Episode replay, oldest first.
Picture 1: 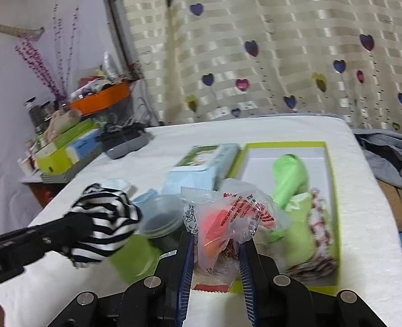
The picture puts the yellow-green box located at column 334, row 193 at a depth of 9.7 inches.
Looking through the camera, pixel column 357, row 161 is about 13.1 inches away.
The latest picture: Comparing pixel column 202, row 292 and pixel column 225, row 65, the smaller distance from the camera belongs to pixel column 202, row 292.
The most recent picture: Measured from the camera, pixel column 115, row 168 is 23.2 inches away.
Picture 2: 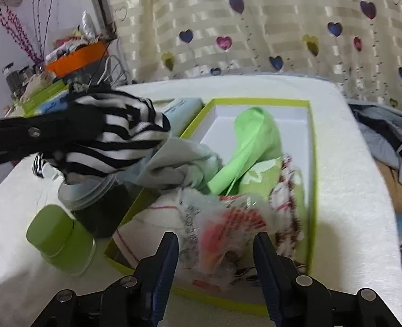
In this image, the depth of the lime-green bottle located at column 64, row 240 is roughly 6.4 inches.
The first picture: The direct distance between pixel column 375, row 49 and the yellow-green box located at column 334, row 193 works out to 26.8 inches.
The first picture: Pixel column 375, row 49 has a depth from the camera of 20.6 inches.
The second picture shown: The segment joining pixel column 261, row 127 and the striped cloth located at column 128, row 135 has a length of 5.0 inches.
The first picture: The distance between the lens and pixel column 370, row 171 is 11.9 inches.
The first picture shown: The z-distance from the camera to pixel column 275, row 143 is 15.7 inches.
